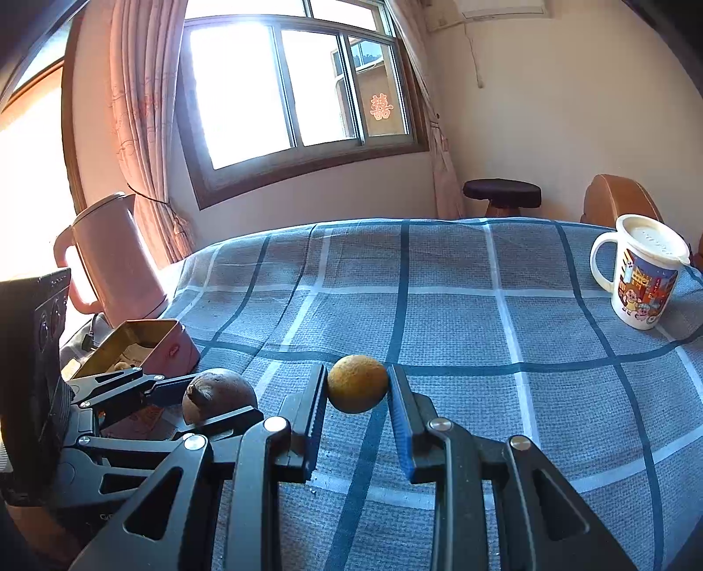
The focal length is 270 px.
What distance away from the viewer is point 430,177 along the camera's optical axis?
208.1 centimetres

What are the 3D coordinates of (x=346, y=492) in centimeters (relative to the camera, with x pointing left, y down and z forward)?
(0.5, 10.9, 12.8)

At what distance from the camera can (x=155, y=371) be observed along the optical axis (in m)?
0.20

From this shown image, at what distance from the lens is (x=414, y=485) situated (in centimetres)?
12.6

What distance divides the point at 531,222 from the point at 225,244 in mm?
469

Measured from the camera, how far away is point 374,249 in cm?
32.9

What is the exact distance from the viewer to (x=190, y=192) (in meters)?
0.93

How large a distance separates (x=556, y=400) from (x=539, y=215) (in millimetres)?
2335

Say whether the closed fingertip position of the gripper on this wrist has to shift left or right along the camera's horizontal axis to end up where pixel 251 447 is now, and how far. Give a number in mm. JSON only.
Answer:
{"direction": "left", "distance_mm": 30}

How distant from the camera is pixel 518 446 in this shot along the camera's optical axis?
6.2 cm

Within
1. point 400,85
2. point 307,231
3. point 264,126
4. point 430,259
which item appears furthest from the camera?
point 400,85

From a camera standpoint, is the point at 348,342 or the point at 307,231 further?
the point at 307,231

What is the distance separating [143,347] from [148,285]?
125 millimetres

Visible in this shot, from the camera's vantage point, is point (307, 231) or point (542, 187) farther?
point (542, 187)

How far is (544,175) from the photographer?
1605 millimetres

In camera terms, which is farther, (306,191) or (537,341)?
(306,191)

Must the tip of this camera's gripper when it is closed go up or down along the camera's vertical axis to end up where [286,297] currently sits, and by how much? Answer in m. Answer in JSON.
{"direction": "up", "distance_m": 0.043}

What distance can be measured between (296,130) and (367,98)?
759 millimetres

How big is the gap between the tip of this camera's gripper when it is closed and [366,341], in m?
0.12

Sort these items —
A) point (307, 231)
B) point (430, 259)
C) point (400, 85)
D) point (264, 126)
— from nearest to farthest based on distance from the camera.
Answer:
point (430, 259) < point (307, 231) < point (264, 126) < point (400, 85)

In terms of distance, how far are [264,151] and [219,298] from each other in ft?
3.89

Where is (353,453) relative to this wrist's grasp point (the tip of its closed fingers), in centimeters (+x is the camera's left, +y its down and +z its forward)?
(0.2, 5.8, 2.2)

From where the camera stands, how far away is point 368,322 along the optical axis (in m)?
0.27

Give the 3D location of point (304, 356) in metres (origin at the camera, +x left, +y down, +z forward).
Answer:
(0.045, 0.048, 0.235)

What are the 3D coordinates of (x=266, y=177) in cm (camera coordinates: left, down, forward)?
(43.0, -60.9, 116.5)

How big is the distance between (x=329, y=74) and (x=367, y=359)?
74.44 inches

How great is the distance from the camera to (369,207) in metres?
1.71
